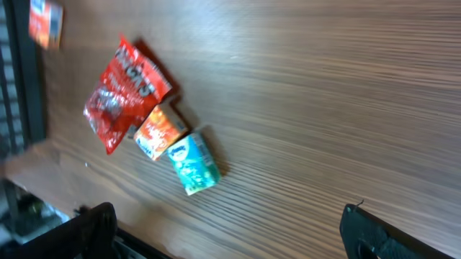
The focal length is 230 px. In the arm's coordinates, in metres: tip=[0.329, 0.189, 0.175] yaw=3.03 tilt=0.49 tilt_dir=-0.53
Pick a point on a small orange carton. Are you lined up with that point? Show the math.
Small orange carton: pixel (162, 129)
Going straight down, the gripper lands at: (303, 125)
Error right in the picture ≈ -0.180 m
Error up in the picture ≈ -0.018 m
Picture right, in the arm's axes = (cos(yaw), sin(yaw)) = (cos(3.03), sin(3.03)) = (-0.994, 0.111)
Picture up, in the arm's axes = (-sin(yaw), cos(yaw)) = (-0.111, -0.994)
Move = error right × picture right + error up × picture up = -0.180 × (-0.994, 0.111) + (-0.018) × (-0.111, -0.994) = (0.181, -0.002) m
New position = tip + move = (0.329, 0.189) + (0.181, -0.002) = (0.510, 0.187) m
Length of the move = √(0.181² + (-0.002)²) = 0.181 m
Lined up (within 0.02 m)? 0.181 ≥ 0.02, so no
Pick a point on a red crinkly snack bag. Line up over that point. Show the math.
Red crinkly snack bag: pixel (133, 86)
Going straight down, the gripper lands at: (303, 125)
Error right in the picture ≈ -0.227 m
Error up in the picture ≈ 0.038 m
Picture right, in the arm's axes = (cos(yaw), sin(yaw)) = (cos(3.03), sin(3.03)) = (-0.994, 0.111)
Picture up, in the arm's axes = (-sin(yaw), cos(yaw)) = (-0.111, -0.994)
Move = error right × picture right + error up × picture up = -0.227 × (-0.994, 0.111) + 0.038 × (-0.111, -0.994) = (0.221, -0.063) m
New position = tip + move = (0.329, 0.189) + (0.221, -0.063) = (0.550, 0.126) m
Length of the move = √(0.221² + (-0.063)²) = 0.230 m
Lined up to begin with (within 0.02 m)? 0.230 ≥ 0.02, so no
